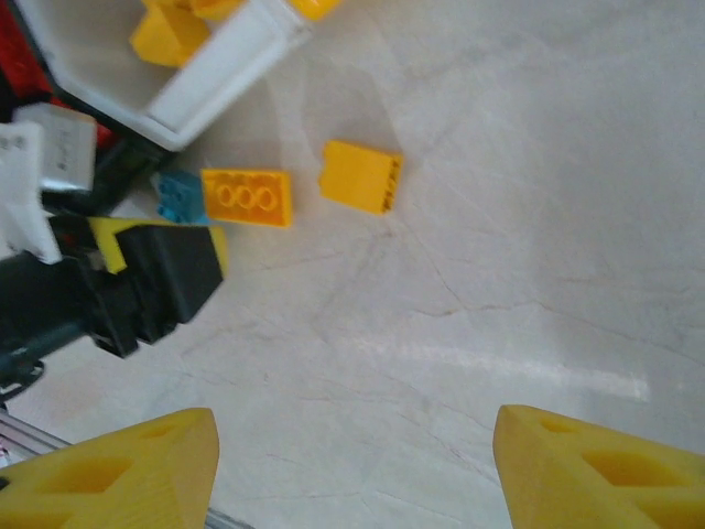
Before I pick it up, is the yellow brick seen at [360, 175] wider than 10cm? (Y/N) N
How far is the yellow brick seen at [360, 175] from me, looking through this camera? About 22.5cm
